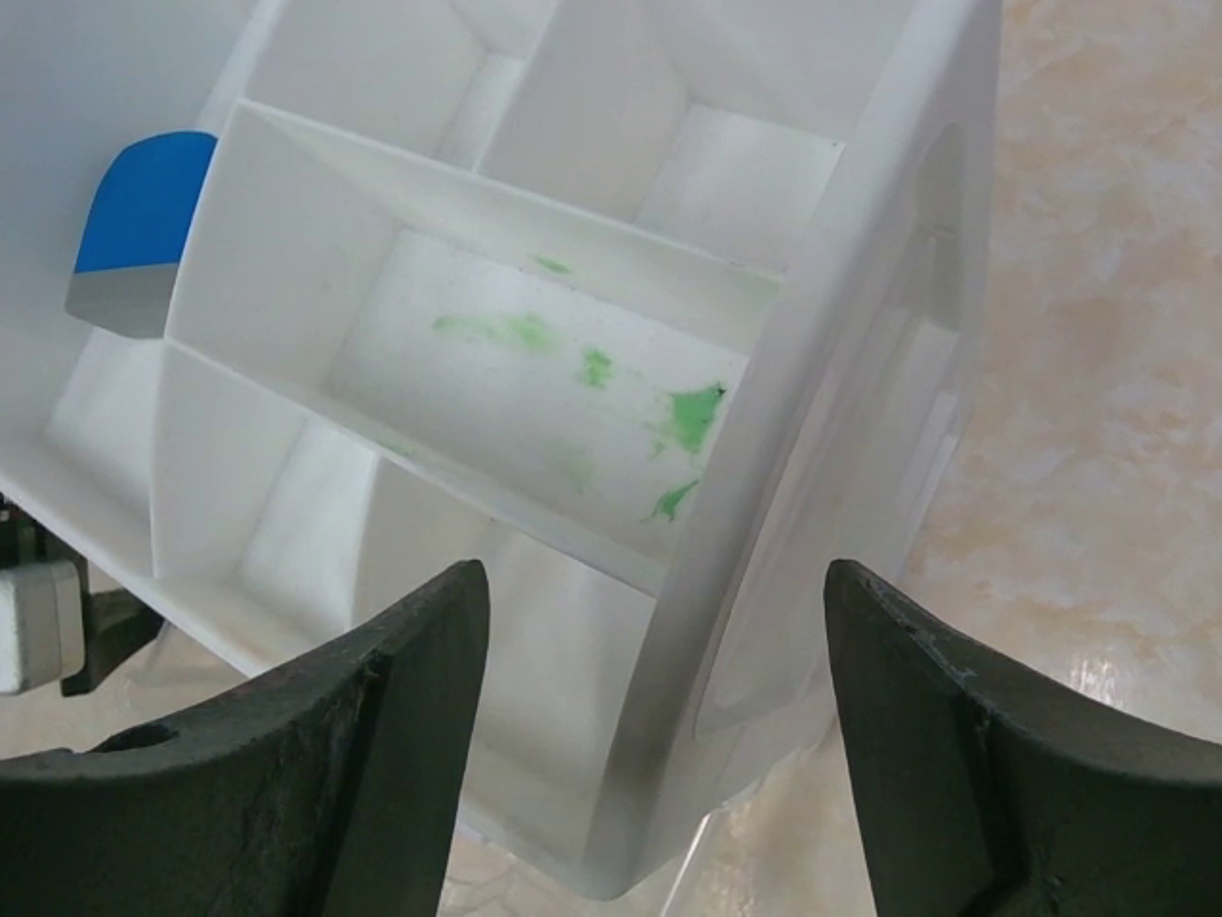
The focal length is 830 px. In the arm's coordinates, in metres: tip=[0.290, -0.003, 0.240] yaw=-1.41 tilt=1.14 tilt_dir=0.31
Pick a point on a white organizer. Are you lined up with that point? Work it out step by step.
White organizer: pixel (568, 348)
Going straight down, the gripper lands at: (656, 578)
Gap right in the picture ≈ -0.029 m
Gap up in the picture ≈ 0.055 m
Picture right, in the arm's axes = (cos(yaw), sin(yaw)) = (cos(-1.41), sin(-1.41)) = (0.160, -0.987)
Picture up, in the arm's axes = (-sin(yaw), cos(yaw)) = (0.987, 0.160)
Move = gap right · picture right + gap up · picture up = -0.029 · (0.160, -0.987) + 0.055 · (0.987, 0.160) = (0.050, 0.037) m
New position = tip + move = (0.290, -0.003) + (0.050, 0.037) = (0.340, 0.034) m
Length of the move = √(0.050² + 0.037²) = 0.062 m
Lined up (within 0.02 m)? 0.062 ≥ 0.02, so no
